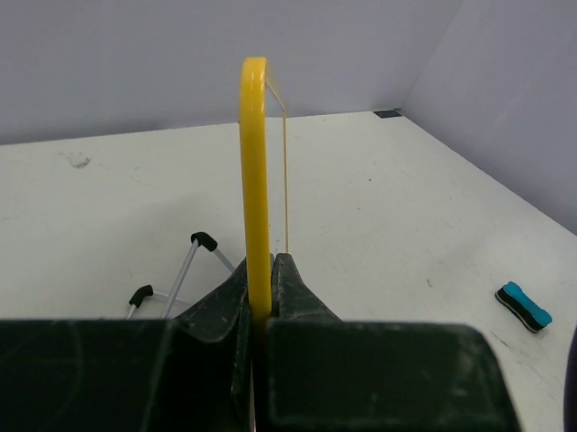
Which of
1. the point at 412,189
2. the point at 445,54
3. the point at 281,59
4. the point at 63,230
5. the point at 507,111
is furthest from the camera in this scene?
the point at 445,54

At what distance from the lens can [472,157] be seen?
939mm

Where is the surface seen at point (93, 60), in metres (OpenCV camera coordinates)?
(-0.245, -0.195, 0.445)

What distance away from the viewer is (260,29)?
571 millimetres

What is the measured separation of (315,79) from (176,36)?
0.33 metres

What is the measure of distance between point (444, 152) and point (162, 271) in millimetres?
754

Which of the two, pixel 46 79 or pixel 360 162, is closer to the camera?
pixel 46 79

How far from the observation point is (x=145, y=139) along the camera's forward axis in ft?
1.75

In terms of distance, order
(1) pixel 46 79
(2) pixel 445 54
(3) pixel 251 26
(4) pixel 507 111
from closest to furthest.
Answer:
(1) pixel 46 79 < (3) pixel 251 26 < (4) pixel 507 111 < (2) pixel 445 54

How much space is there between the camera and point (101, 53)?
446mm

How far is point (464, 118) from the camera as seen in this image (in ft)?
3.06

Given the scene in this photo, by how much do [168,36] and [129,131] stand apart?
0.499ft

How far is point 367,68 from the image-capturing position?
0.82 metres

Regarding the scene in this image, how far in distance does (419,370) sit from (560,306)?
0.69 meters

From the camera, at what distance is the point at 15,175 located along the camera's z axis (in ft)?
1.33

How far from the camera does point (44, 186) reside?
1.333 ft

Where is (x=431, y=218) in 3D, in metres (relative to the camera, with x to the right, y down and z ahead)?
(0.251, 0.005, 0.634)

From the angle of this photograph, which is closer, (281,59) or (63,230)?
(63,230)

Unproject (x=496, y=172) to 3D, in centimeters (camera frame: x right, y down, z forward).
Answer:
(52.4, -11.0, 90.6)

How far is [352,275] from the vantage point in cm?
46.8

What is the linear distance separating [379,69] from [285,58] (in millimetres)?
311

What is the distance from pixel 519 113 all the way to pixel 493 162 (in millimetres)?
124

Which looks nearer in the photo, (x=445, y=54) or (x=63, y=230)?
(x=63, y=230)
